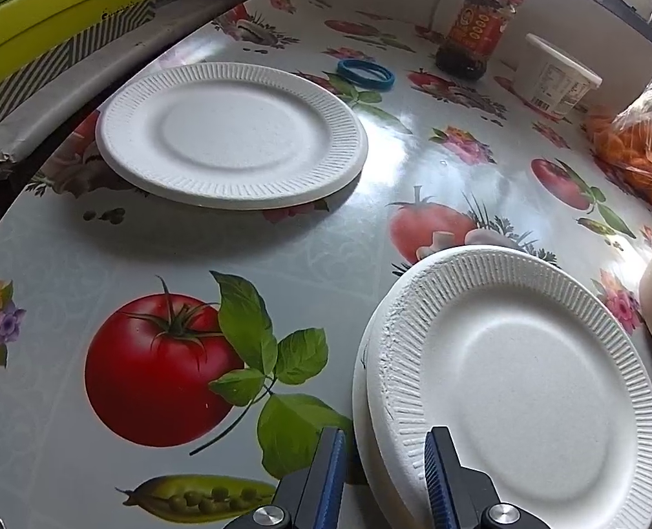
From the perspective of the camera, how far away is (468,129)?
0.34 m

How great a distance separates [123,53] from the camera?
1.119 ft

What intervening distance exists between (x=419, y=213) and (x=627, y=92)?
61.5 centimetres

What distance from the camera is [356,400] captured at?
0.456 ft

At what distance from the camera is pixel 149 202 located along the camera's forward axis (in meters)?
0.20

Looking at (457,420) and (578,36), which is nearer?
(457,420)

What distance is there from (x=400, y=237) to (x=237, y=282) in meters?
0.09

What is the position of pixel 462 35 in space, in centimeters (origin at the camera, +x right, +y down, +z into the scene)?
(14.9, -28.6, 40.4)

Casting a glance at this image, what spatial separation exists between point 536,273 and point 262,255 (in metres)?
0.14

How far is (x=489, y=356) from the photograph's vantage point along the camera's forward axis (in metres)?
0.16

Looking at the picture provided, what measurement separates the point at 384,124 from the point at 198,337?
22.2 centimetres

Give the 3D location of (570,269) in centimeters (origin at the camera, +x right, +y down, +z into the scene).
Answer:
(16.9, -0.3, 24.0)

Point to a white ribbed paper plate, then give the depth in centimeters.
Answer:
[520,384], 15.3 centimeters

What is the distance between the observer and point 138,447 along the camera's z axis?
0.409ft

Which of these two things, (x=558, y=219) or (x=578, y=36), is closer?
(x=558, y=219)

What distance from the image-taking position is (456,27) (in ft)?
1.33

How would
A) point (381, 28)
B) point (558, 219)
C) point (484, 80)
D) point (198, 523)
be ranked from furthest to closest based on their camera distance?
point (381, 28), point (484, 80), point (558, 219), point (198, 523)

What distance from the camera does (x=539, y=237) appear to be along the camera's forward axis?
25.4 centimetres
